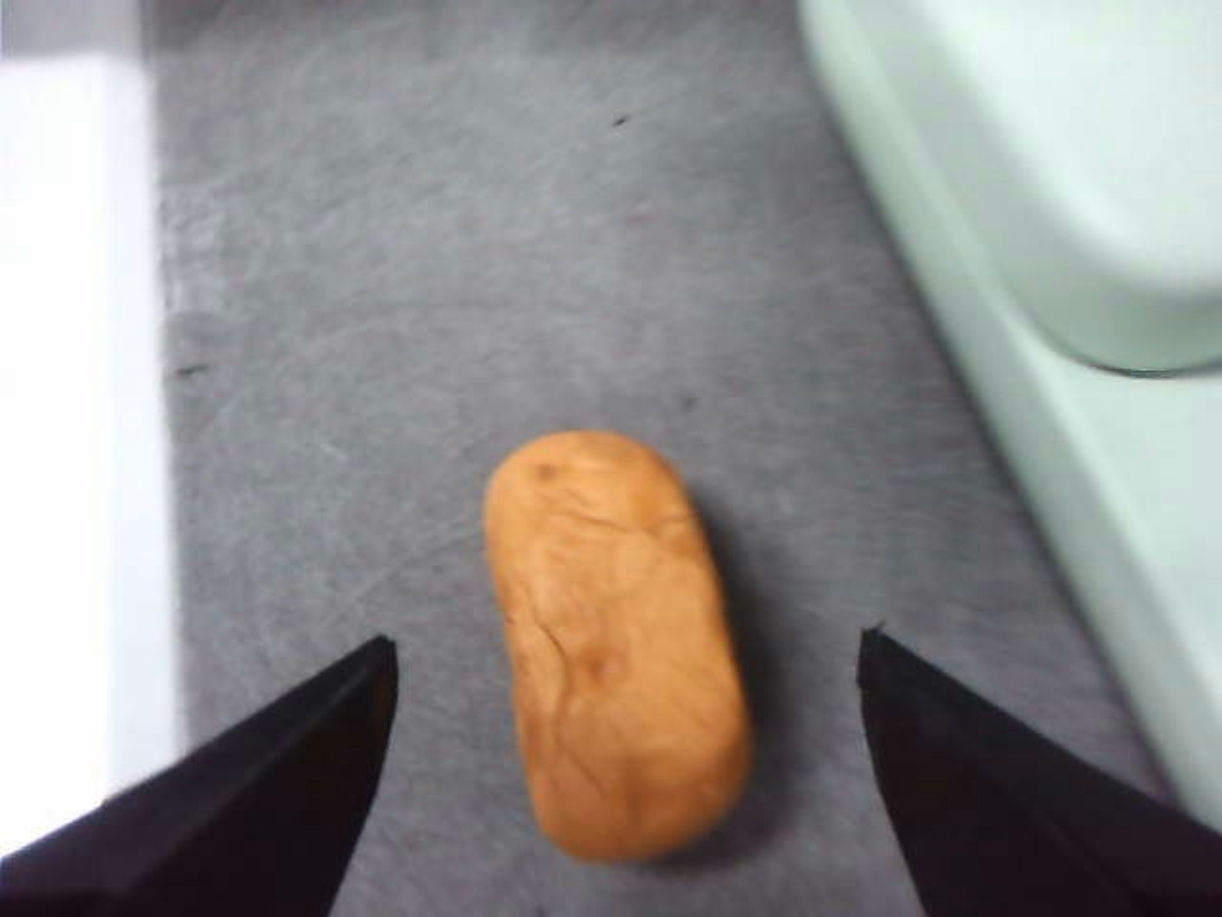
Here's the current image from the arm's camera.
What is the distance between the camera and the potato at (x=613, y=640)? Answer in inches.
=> 6.8 in
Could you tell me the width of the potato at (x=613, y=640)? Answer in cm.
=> 4.5 cm
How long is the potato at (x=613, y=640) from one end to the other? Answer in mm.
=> 91 mm
